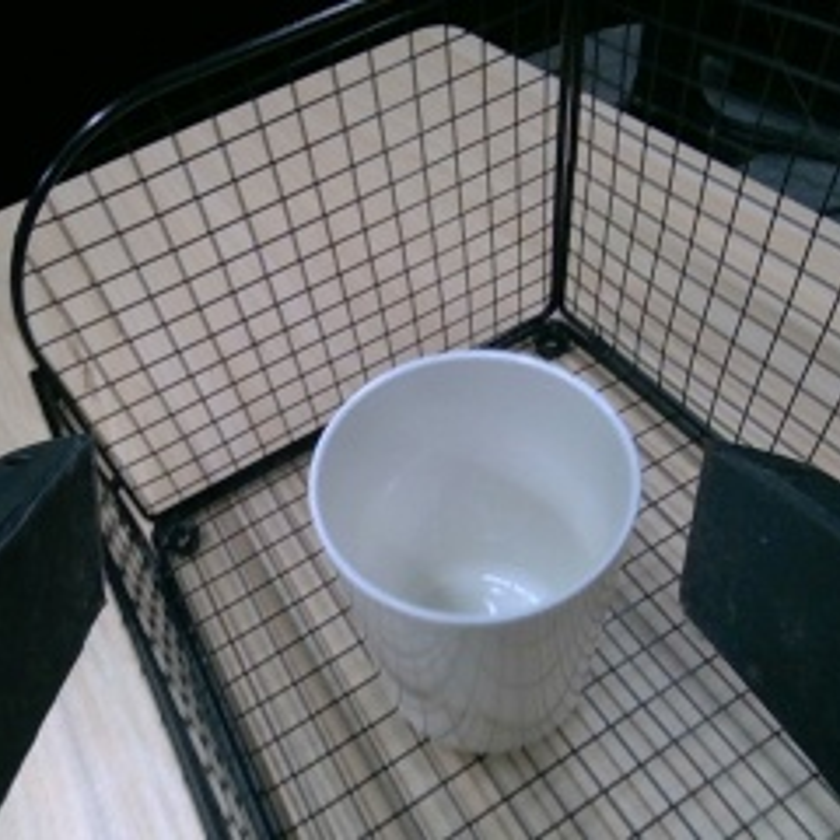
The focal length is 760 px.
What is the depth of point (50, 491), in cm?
7.9
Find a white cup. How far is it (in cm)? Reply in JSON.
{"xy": [477, 533], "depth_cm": 24.0}
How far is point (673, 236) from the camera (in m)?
0.359
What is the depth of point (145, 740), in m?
0.257
